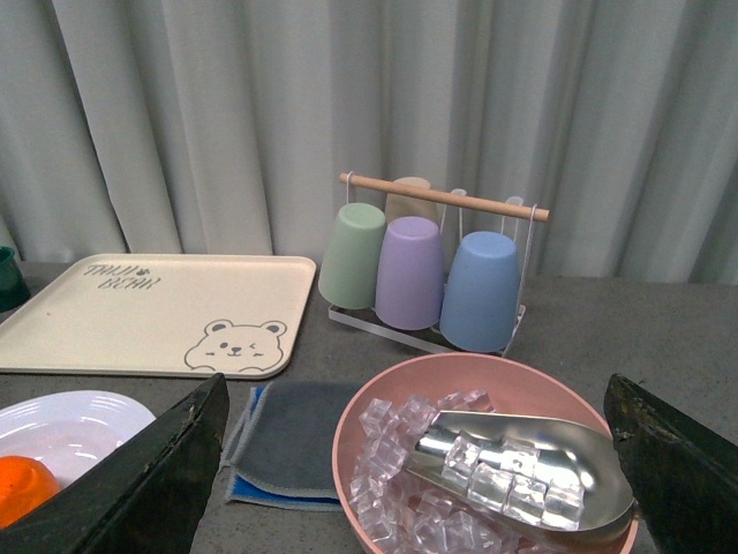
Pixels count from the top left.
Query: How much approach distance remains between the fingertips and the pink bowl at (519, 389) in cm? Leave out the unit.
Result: 21.2
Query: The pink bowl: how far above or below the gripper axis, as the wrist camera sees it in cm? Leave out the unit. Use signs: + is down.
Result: +20.0
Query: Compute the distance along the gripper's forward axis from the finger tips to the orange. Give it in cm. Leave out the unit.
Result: 14.4
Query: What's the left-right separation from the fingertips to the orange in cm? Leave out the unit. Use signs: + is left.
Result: +26.5
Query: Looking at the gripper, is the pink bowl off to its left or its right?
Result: right
